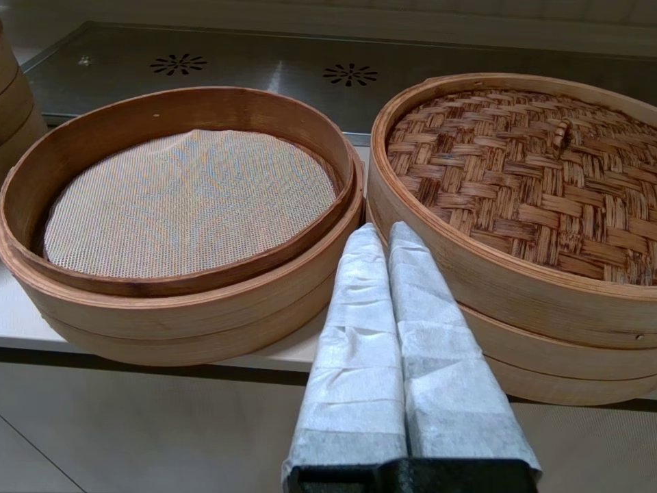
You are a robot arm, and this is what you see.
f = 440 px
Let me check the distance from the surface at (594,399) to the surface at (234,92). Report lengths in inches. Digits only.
16.4
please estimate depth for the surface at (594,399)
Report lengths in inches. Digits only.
11.2
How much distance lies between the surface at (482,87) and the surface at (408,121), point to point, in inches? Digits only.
3.8
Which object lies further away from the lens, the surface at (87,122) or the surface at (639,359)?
surface at (87,122)
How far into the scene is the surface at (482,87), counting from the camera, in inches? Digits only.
15.6
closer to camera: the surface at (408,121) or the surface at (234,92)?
surface at (408,121)
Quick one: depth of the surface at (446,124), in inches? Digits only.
14.0
